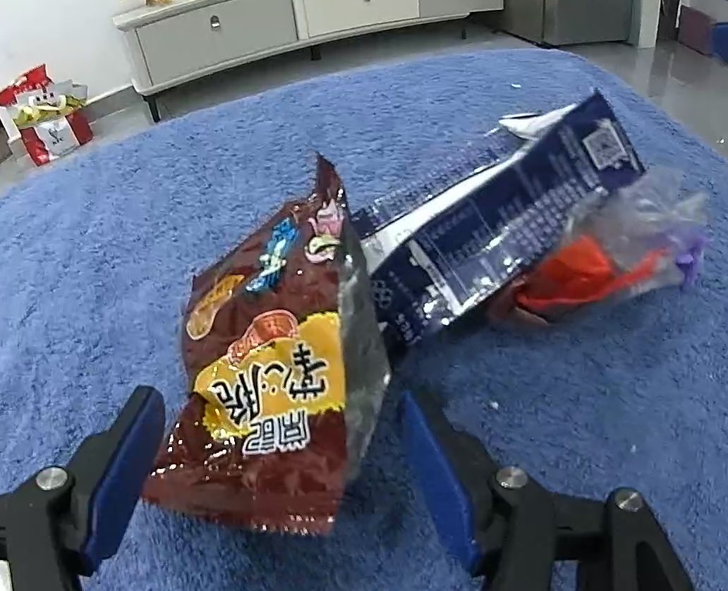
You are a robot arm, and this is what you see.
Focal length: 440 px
1. How far is the point at (586,183) from where the picture was taken?
(1) 12.5 cm
(2) 18.3 cm
(1)
2. Which is further into the scene, the point at (173,424) or the point at (494,522)?
(1) the point at (173,424)
(2) the point at (494,522)
(1)
3. the brown snack bag at (274,367) further than 28 cm from cam
(1) No
(2) Yes
(1)
4. Range to the point at (177,124)?
(1) 29.4 cm
(2) 8.1 cm
(3) 56.2 cm
(4) 15.4 cm
(1)
5. How far does the camera sit from the point at (575,376)?
(1) 28.1 cm
(2) 15.5 cm
(2)
6. depth of the point at (423,404)
(1) 21.9 cm
(2) 10.6 cm
(3) 5.2 cm
(2)
